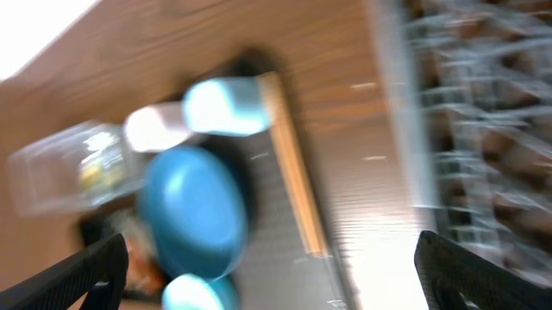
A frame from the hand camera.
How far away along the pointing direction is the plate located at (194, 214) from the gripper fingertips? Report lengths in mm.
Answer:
309 millimetres.
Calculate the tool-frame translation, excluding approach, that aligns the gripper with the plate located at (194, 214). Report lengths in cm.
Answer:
To line the gripper up with the plate located at (194, 214) in its own frame, it should move 13.4 centimetres to the left and 21.5 centimetres down.
